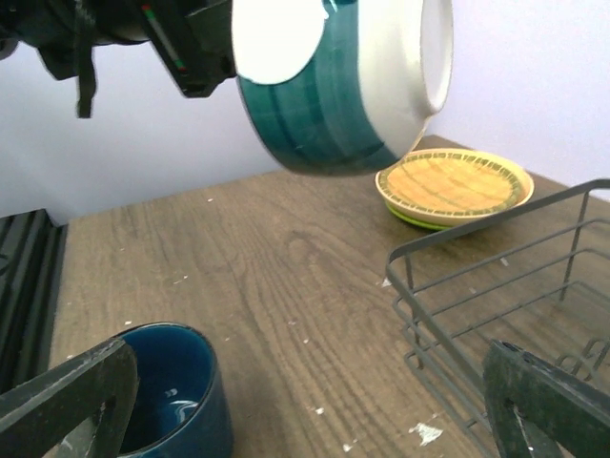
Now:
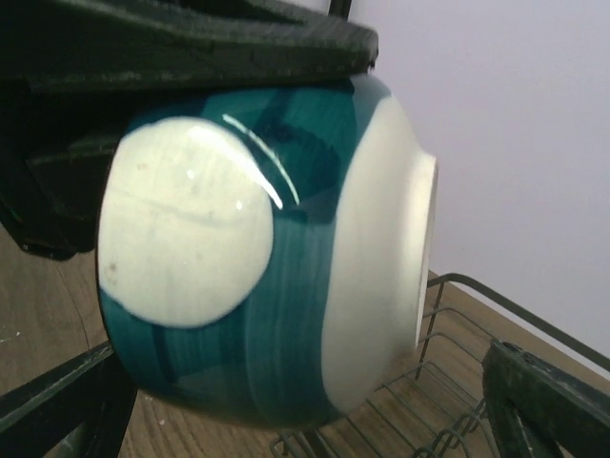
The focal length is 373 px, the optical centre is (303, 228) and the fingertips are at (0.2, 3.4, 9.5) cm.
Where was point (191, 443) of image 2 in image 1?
[332, 357]
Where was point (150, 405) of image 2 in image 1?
[293, 329]
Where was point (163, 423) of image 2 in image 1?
[306, 342]
